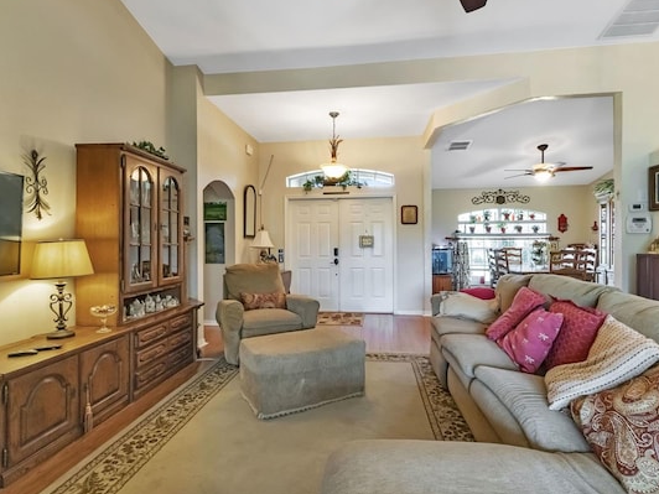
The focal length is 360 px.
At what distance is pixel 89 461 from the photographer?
6.77 ft

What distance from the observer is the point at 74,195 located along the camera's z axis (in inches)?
112

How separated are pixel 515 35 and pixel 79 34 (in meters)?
4.02

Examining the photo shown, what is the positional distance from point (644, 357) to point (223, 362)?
3.41m

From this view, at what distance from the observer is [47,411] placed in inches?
82.5

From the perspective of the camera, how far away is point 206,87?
14.7 feet

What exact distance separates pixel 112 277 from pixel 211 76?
114 inches

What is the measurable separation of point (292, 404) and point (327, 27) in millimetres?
3491

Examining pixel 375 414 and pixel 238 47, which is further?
pixel 238 47

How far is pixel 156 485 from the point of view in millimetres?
1832

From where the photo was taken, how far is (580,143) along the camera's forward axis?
6.29 meters

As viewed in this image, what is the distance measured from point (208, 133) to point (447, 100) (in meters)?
3.06

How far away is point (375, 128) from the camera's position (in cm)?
565

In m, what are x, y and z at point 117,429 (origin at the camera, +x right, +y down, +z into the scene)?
(-1.41, 1.21, 2.43)

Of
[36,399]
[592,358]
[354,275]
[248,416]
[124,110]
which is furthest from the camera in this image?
[354,275]

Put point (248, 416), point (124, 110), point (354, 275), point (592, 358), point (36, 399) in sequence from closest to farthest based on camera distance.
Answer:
point (592, 358) → point (36, 399) → point (248, 416) → point (124, 110) → point (354, 275)

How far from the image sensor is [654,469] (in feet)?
3.61

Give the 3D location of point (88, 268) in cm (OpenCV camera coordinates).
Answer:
(-168, 15, 255)

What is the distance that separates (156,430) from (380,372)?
1.93 meters

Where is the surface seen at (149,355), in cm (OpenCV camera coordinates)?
(-150, 91, 305)

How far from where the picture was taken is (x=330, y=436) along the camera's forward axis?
2.29 metres

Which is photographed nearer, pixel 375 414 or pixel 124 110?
pixel 375 414

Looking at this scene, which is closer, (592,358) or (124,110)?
(592,358)
